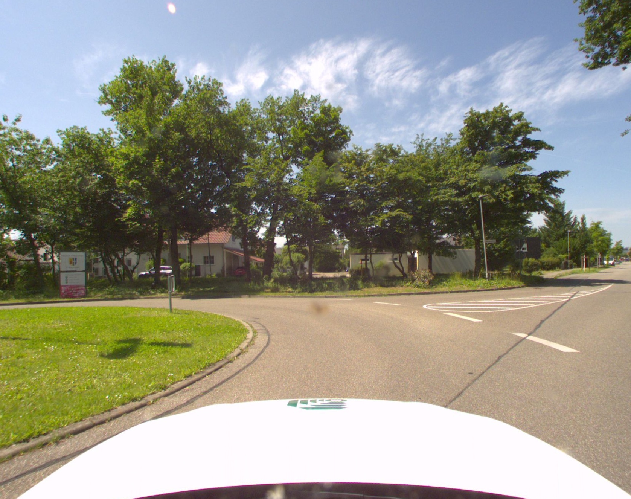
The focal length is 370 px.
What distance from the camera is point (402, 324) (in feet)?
28.3

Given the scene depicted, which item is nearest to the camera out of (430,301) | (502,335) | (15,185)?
(502,335)

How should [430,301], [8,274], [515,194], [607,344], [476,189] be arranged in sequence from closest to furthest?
[607,344] < [430,301] < [515,194] < [476,189] < [8,274]

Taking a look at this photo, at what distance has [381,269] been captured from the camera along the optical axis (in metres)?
35.4

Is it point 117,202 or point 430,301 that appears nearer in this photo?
point 430,301

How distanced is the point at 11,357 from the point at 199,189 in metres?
25.6

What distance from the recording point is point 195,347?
6.08 m

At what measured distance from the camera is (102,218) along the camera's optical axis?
23724 millimetres

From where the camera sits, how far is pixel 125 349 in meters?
5.87

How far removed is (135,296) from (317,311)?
13.3 m

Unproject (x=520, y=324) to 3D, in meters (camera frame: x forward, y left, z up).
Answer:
(8.57, -4.82, -1.73)

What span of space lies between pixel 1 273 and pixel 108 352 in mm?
26620

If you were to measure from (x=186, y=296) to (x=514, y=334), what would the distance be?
1649 centimetres

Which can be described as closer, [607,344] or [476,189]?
[607,344]

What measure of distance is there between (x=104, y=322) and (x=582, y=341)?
975 cm

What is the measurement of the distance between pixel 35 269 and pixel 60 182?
371 inches

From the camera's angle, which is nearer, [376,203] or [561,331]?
[561,331]

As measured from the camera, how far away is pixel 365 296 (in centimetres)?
1740

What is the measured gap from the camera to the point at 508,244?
39.2 metres

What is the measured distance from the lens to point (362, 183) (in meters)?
21.0

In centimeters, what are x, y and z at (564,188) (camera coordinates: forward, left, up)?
(2269, -1529, 366)

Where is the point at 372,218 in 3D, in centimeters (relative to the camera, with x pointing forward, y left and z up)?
(2288, -353, 189)

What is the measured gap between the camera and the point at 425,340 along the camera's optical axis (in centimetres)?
682
